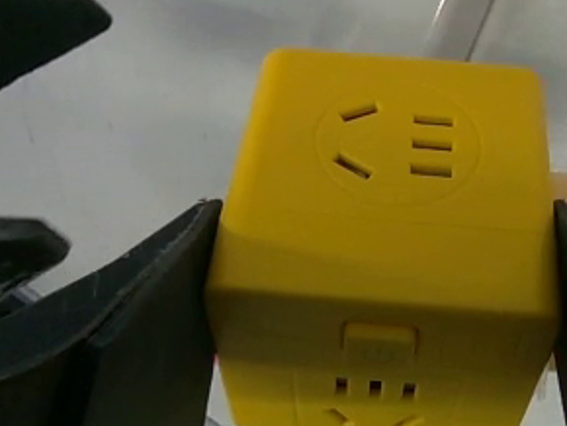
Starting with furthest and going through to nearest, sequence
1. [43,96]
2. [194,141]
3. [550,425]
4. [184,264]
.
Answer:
[43,96] → [194,141] → [550,425] → [184,264]

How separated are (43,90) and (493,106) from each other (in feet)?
1.330

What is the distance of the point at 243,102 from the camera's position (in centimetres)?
36.4

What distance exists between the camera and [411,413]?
0.148 metres

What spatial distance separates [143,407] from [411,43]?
0.181 m

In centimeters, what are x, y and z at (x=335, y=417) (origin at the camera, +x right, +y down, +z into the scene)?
(1.0, 3.9, 15.4)

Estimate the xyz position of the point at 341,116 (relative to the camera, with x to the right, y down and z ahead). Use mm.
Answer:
(11, -18, 143)

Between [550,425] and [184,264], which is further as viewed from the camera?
[550,425]

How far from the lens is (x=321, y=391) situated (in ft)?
0.479

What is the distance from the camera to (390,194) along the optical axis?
132 mm

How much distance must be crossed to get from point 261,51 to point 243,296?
23.7 cm

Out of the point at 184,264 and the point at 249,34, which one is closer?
the point at 184,264

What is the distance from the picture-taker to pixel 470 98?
14.5 centimetres

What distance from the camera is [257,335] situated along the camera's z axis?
134mm

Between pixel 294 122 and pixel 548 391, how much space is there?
18.7 centimetres

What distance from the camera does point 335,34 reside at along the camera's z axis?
0.902ft

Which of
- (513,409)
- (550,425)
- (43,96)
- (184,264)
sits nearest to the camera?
(184,264)

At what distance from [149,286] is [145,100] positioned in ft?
1.078

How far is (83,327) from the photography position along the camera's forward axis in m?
0.091

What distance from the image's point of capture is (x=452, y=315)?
0.122 metres

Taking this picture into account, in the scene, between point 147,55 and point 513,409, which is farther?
point 147,55

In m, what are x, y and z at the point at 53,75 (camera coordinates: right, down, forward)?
(-0.139, -0.085, 0.486)
